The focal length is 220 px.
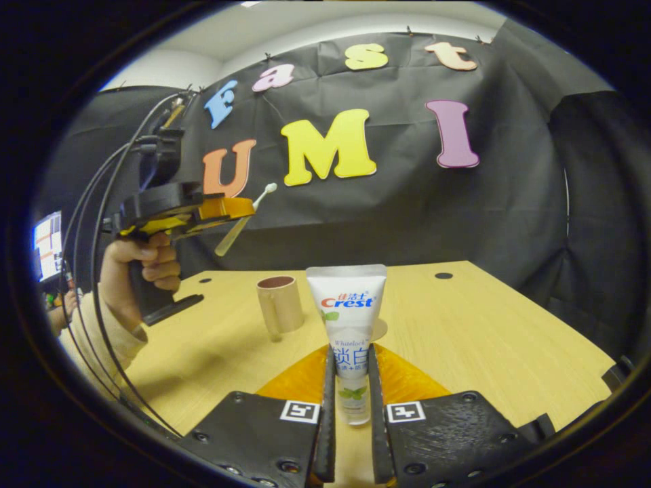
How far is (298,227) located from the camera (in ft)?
2.544

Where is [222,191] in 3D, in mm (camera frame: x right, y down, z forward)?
(-464, -263, 870)

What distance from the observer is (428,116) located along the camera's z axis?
0.566 metres

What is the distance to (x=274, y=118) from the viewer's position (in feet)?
2.564

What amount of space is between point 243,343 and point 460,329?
35.2 centimetres

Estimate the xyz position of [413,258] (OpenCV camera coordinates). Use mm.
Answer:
(290, 55, 683)

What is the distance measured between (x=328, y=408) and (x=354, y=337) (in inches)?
2.19

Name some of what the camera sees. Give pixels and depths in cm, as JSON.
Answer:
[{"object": "toothpaste", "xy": [348, 325], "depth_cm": 11.8}, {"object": "table", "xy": [497, 339], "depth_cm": 20.8}]

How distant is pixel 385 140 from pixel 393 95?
0.807 feet

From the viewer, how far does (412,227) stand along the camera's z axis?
66.5cm

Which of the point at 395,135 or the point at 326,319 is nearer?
the point at 326,319

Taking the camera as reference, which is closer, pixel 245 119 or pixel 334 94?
pixel 334 94

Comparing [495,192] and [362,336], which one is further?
[495,192]

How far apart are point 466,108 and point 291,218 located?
787mm

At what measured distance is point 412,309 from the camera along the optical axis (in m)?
0.366

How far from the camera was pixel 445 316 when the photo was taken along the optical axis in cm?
31.3

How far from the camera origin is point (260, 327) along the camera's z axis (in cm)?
37.1

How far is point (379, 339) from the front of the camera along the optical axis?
0.291 metres
